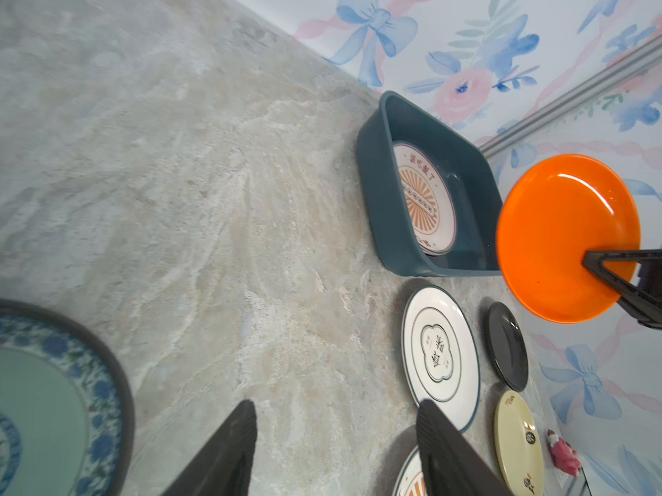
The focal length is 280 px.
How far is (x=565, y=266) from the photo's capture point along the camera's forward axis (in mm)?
279

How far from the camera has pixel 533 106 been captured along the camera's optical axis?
653 millimetres

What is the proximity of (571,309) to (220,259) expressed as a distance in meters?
0.340

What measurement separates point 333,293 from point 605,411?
26.98 inches

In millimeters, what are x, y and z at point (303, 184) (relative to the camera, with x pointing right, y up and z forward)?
(-32, 70, 328)

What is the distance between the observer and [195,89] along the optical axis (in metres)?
0.278

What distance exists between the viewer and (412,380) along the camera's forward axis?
321 millimetres

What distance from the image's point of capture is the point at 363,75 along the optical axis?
1.671ft

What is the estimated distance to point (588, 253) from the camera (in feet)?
0.892

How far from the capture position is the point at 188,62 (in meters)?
0.283

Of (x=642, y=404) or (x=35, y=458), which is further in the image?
(x=642, y=404)

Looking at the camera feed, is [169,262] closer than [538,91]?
Yes

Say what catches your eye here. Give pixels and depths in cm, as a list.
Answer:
- plastic bin (372, 184): 36.5 cm
- teal plate (13, 387): 15.3 cm

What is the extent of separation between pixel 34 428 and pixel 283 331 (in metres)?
0.156

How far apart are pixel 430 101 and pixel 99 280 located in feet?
2.061

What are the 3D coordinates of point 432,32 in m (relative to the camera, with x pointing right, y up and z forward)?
(0.168, 0.333, 0.457)

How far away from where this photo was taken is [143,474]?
17.4cm

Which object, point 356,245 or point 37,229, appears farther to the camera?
point 356,245
